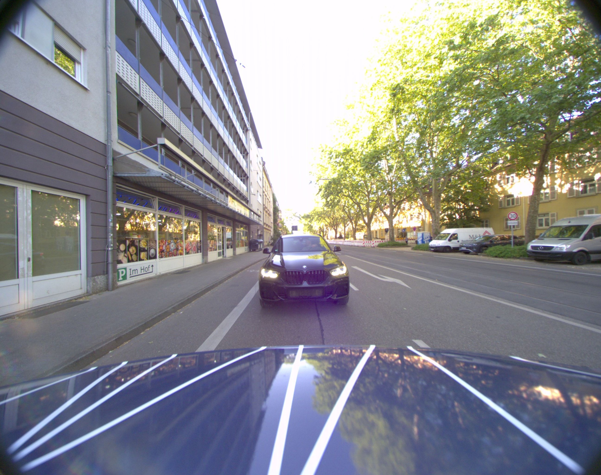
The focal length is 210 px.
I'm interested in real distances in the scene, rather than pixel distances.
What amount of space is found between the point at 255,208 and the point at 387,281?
23.6m

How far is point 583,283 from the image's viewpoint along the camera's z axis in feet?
22.3

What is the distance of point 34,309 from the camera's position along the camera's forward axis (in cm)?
415

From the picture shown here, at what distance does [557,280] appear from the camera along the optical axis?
751 cm

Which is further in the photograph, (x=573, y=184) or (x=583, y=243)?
(x=573, y=184)

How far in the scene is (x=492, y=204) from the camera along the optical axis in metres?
28.0

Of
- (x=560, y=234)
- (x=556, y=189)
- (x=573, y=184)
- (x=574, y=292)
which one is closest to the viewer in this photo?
(x=574, y=292)

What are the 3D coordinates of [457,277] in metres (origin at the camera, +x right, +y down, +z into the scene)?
(6.10, 1.46, 8.25)

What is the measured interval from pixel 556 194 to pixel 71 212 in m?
36.9

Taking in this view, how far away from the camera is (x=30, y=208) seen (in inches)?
163

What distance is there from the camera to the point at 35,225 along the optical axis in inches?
167

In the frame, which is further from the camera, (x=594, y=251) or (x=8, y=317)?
(x=594, y=251)

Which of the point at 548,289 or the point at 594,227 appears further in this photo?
the point at 594,227

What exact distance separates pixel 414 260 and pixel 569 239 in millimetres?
7323

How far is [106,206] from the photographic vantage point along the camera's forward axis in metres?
5.50

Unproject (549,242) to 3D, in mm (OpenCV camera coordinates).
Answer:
(13667, 167, 11618)

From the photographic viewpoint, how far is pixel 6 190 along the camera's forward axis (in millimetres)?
3759

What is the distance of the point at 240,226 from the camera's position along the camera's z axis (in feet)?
67.9

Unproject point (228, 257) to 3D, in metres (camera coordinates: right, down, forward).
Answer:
(-5.75, 1.42, 16.67)

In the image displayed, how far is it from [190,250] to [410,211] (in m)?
50.0

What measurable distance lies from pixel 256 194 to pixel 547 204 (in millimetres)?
33929

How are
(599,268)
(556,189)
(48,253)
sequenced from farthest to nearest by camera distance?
(556,189), (599,268), (48,253)

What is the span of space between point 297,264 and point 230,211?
9.01 meters
